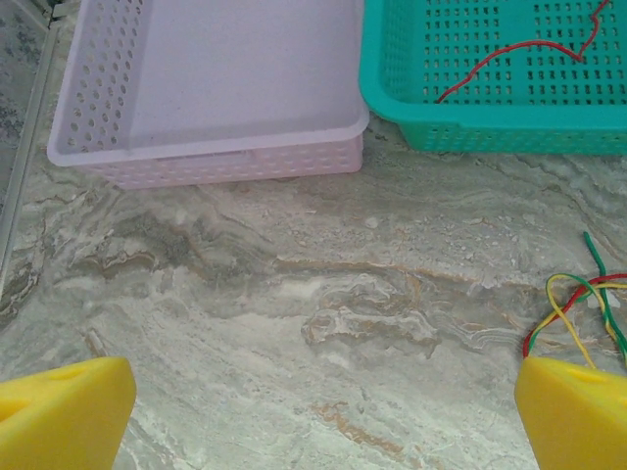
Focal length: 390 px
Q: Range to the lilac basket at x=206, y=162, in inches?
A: 12.2 inches
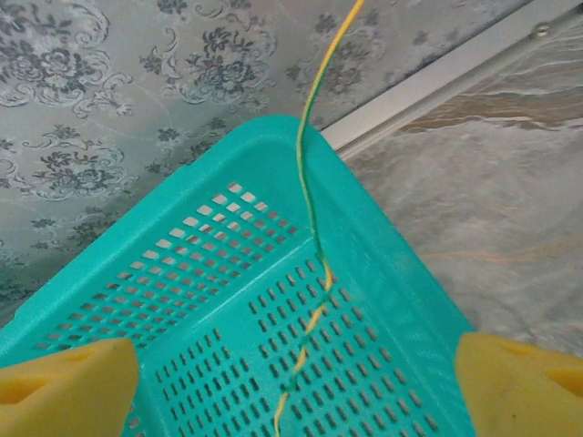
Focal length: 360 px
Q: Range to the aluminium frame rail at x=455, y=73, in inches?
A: 9.9 inches
